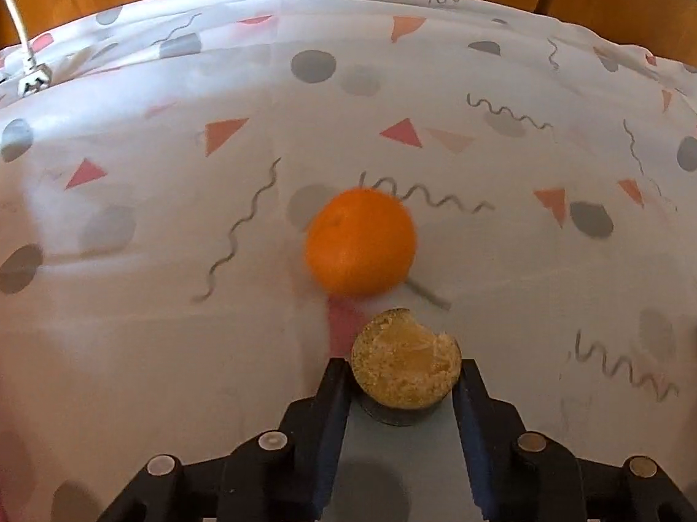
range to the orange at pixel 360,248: 12.2 cm
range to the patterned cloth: 12.0 cm
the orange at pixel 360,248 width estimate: 3.8 cm
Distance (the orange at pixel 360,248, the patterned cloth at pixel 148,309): 8.6 cm
